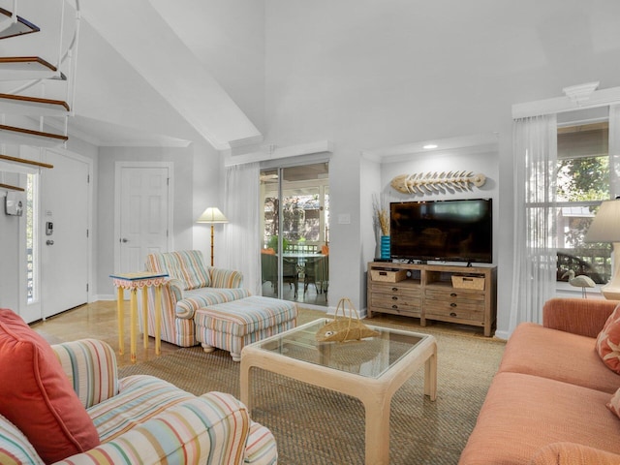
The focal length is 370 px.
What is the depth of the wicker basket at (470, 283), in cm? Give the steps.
Edge pixels: (451, 282), (484, 283)
Actual span ≈ 34.2 cm
Span in pixels = √((484 - 451)² + (283 - 282)²) = 33 px
Distance from the camera = focal length × actual span / span in pixels = 370 × 34.2 / 33 = 383.5 cm
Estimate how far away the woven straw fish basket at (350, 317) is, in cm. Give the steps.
Edge pixels: (316, 333), (378, 333)
Actual span ≈ 38.1 cm
Span in pixels = 378 - 316 = 62 px
Distance from the camera = focal length × actual span / span in pixels = 370 × 38.1 / 62 = 227.4 cm
